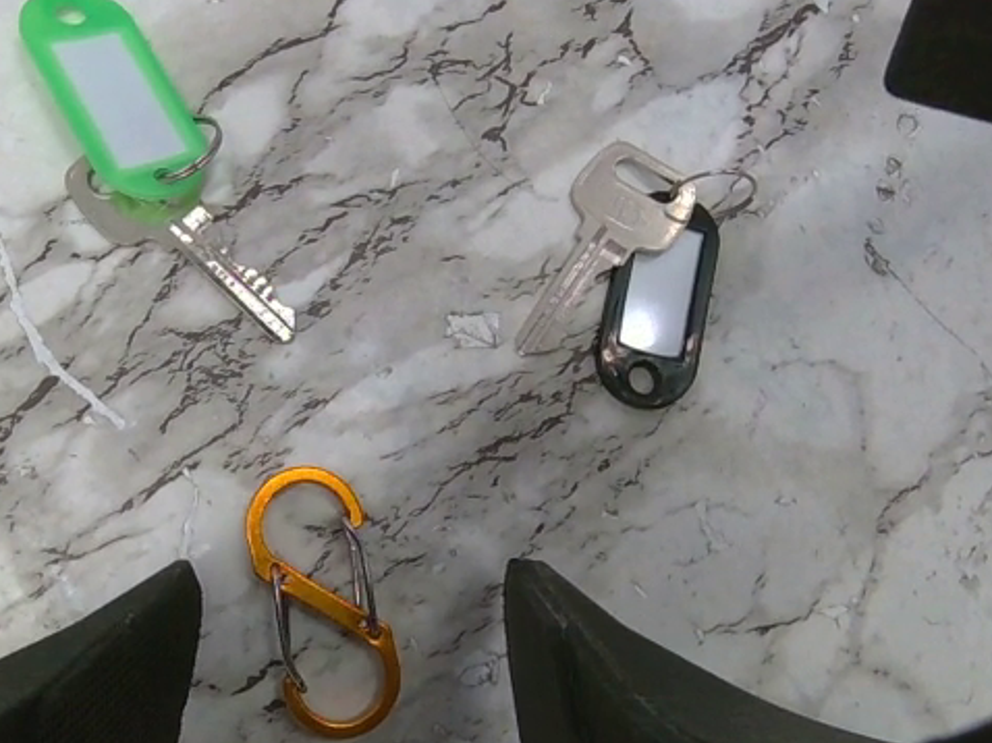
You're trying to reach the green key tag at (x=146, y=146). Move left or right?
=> left
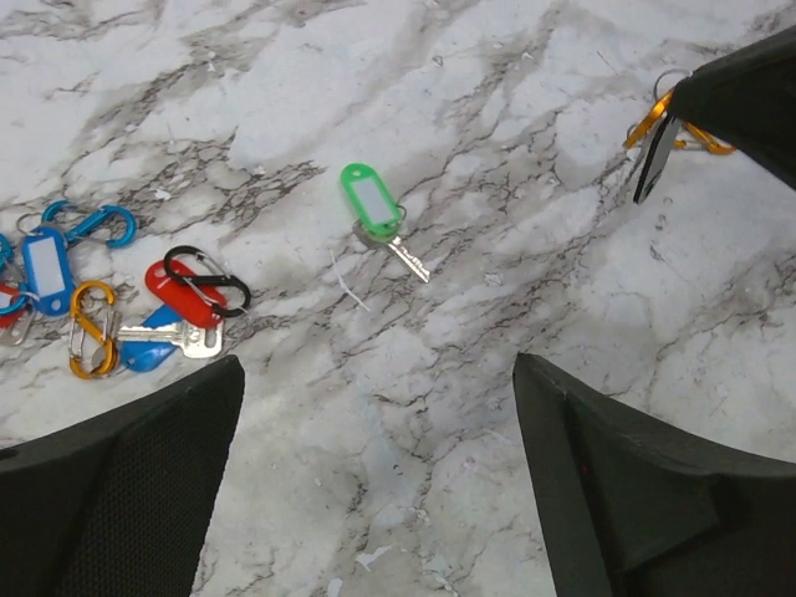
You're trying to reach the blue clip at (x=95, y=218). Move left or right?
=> left
